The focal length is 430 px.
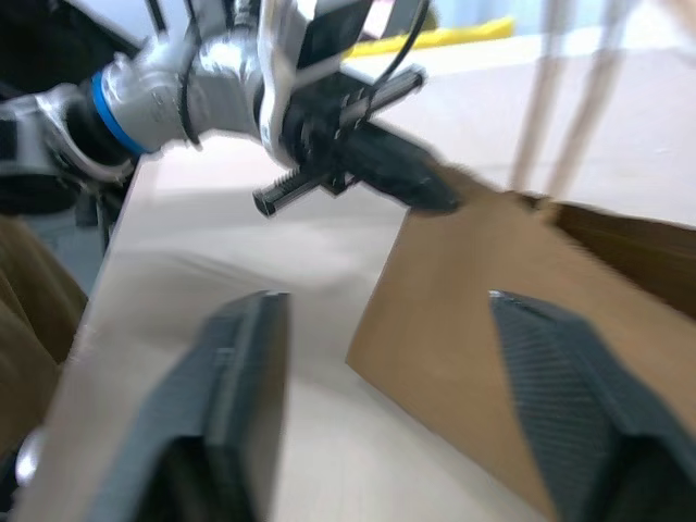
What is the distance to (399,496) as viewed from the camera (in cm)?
19.9

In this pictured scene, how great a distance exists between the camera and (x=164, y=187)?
1.382ft

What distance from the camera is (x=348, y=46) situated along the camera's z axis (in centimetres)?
20.7

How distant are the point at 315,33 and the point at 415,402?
0.183 m

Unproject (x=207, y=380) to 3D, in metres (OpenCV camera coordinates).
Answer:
(-0.020, 0.018, 0.063)

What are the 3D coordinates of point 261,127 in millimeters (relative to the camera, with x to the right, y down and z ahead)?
(-45, -73, 234)

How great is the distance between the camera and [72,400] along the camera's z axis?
0.854 feet

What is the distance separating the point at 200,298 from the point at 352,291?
0.112 metres

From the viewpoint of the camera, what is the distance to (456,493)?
0.641 ft

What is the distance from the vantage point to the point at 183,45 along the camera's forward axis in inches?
9.92

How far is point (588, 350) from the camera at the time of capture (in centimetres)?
7.1

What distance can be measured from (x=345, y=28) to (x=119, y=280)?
0.255 meters

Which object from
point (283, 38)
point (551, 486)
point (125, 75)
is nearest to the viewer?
point (551, 486)

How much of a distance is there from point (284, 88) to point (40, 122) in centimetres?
18.5

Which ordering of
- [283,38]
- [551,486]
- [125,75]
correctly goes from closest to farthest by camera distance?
1. [551,486]
2. [283,38]
3. [125,75]

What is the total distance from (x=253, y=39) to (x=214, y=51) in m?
0.028

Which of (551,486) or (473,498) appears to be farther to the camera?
(473,498)

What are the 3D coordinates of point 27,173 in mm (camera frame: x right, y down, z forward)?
(-209, -58, 279)

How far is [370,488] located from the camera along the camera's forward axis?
0.665 ft

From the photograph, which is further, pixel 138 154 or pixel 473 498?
pixel 138 154

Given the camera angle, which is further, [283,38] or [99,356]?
[99,356]

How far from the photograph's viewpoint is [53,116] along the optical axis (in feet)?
0.907

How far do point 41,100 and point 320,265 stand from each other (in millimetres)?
223
